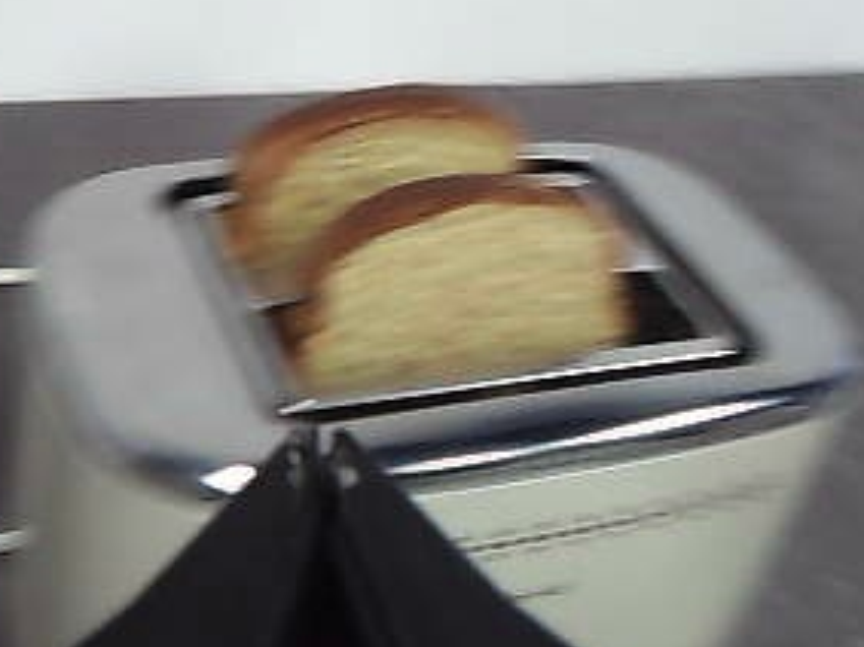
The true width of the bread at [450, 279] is 2.3 inches.
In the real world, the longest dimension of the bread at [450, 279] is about 3.7 inches.
